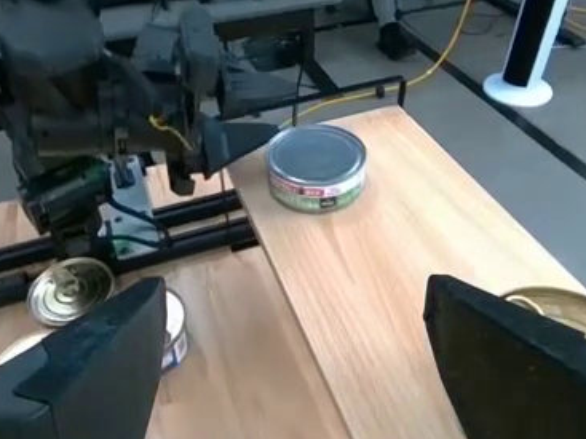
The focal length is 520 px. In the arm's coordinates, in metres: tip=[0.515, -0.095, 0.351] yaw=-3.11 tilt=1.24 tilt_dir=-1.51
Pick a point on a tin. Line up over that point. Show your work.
Tin: at (316, 157)
Going straight down, the gripper lands: below the picture
Gap right in the picture ~ 0.029 m
Gap up in the picture ~ 0.298 m
Picture right, in the arm's axes = (cos(yaw), sin(yaw)) = (cos(-3.11), sin(-3.11)) = (-1.000, -0.032)
Picture up, in the arm's axes = (-sin(yaw), cos(yaw)) = (0.032, -1.000)
Move = gap right * picture right + gap up * picture up = 0.029 * (-1.000, -0.032) + 0.298 * (0.032, -1.000) = (-0.019, -0.299) m
Target = tip + move = (0.515, -0.095) + (-0.019, -0.299) = (0.496, -0.394) m
Length of the move = sqrt((-0.019)**2 + (-0.299)**2) = 0.300 m
Lined up before the move (within 0.02 m)? 0.300 >= 0.02, so no
